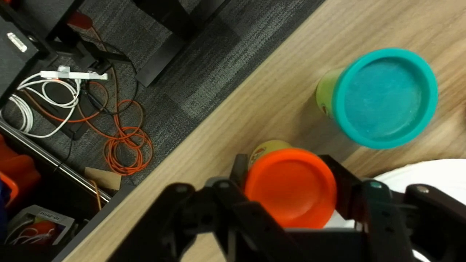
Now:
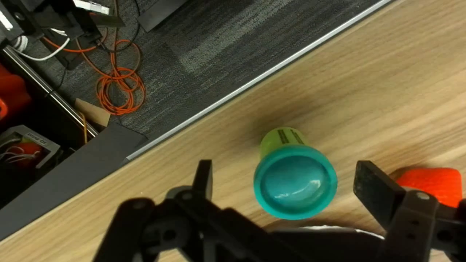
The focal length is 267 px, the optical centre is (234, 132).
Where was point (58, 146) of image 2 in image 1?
[72, 220]
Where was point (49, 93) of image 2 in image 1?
[58, 166]
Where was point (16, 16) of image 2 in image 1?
[31, 39]
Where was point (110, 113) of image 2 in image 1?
[121, 175]
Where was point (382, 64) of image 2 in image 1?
out of view
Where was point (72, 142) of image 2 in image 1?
[86, 213]
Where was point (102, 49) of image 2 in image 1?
[105, 113]
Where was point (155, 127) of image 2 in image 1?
hidden
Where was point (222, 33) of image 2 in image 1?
[218, 73]
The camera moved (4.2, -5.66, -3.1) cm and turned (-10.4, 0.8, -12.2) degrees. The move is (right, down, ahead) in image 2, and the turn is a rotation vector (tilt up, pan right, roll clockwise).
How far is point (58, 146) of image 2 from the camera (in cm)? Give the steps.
In image 1: (72, 220)
Lens distortion: small
Corrected for the turn = (72, 220) rotated by (10.4, -0.8, 12.2) degrees = (62, 134)
Parallax in y = 134 - 146 = -12 px
Pixels from centre = 134 - 132 = 2 px
Depth = (focal length * move down - pixels from centre * move ahead) / parallax = (267 * (-5.66) - 2 * (-3.1)) / (-12) = (-1511.22 - (-6.2)) / (-12) = -1505.02 / (-12) = 125.4 cm
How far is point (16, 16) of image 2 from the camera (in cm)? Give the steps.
In image 1: (31, 39)
Lens distortion: small
Corrected for the turn = (31, 39) rotated by (10.4, -0.8, 12.2) degrees = (36, -69)
Parallax in y = -69 - 16 = -85 px
Pixels from centre = -69 - 132 = -201 px
Depth = (focal length * move down - pixels from centre * move ahead) / parallax = (267 * (-5.66) - (-201) * (-3.1)) / (-85) = (-1511.22 - 623.1) / (-85) = -2134.32 / (-85) = 25.1 cm
